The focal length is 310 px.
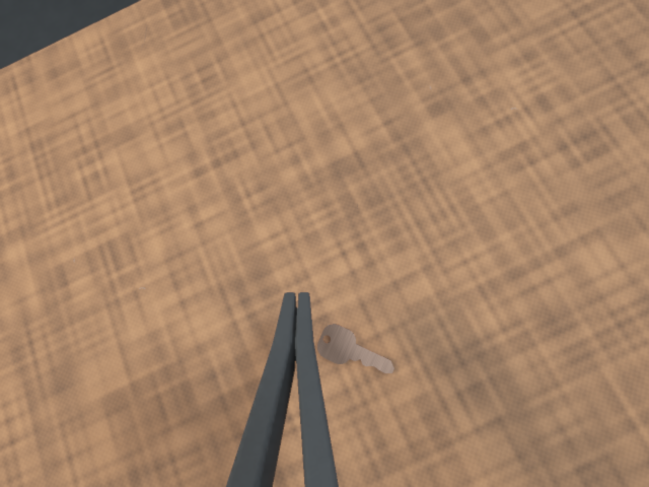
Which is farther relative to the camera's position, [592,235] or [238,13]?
[238,13]

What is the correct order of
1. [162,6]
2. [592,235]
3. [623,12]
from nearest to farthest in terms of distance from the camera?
[592,235]
[623,12]
[162,6]

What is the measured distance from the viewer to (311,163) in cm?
18.6

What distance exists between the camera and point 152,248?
186mm

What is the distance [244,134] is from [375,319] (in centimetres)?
13.4

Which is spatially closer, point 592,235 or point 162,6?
point 592,235

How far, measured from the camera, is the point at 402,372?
0.160 meters

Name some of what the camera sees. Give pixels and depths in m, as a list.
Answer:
- key (349,349): 0.162 m

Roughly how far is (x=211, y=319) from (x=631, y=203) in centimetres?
23.2

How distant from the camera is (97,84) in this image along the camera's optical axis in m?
0.212

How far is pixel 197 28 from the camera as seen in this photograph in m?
0.212

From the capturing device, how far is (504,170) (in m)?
0.174

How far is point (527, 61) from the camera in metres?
0.185

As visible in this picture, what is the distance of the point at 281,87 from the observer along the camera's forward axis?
197mm

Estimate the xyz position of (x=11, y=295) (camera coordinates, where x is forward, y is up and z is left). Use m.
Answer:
(0.189, -0.031, 0.188)

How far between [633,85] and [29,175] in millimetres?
368

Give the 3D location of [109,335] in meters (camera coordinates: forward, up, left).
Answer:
(0.179, -0.052, 0.123)

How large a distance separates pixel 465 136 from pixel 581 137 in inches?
2.41
